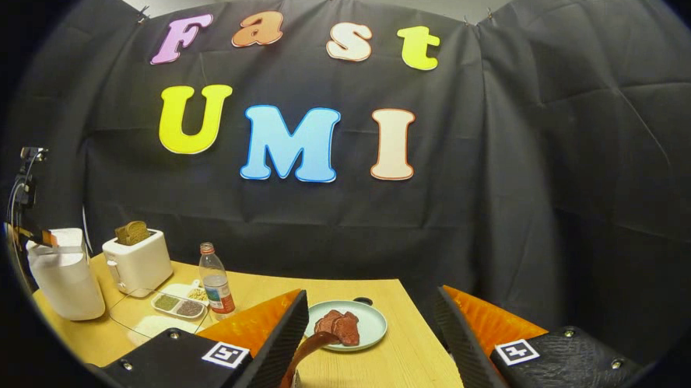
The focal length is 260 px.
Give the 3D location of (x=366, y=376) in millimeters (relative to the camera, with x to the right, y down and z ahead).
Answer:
(26, 377, 335)

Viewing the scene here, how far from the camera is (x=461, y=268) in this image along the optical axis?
80.6 centimetres

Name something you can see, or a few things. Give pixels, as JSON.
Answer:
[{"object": "cooker", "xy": [65, 284]}, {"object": "wooden spoon", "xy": [305, 350]}]

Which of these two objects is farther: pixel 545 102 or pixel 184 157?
pixel 184 157

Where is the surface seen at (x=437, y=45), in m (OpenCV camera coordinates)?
(0.405, -0.778, 0.900)

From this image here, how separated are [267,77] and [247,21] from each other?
1.271 feet

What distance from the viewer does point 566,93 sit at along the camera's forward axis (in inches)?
19.00

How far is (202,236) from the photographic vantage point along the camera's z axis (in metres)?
0.844

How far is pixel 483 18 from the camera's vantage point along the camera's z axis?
910mm

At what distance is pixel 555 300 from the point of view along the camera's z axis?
47.3 cm

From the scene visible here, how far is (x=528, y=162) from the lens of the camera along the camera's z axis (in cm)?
65.3

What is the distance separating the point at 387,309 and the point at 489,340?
575 mm

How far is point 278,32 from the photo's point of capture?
0.814 metres

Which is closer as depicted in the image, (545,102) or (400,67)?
(545,102)

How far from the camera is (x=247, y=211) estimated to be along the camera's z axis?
33.87 inches

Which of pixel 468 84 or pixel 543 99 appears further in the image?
pixel 468 84

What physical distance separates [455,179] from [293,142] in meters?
0.619

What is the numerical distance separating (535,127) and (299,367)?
3.276 ft
